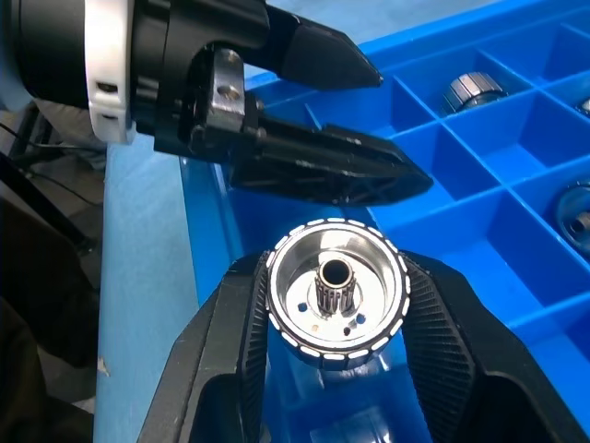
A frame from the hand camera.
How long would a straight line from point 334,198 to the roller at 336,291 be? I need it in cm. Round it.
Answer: 5 cm
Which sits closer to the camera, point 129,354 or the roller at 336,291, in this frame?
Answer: Looks like the roller at 336,291.
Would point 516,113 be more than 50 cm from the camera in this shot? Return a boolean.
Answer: false
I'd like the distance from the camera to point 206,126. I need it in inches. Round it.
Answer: Maybe 4 in.
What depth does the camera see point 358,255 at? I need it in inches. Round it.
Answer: The camera is 4 in from point 358,255.
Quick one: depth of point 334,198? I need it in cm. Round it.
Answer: Estimated at 13 cm.
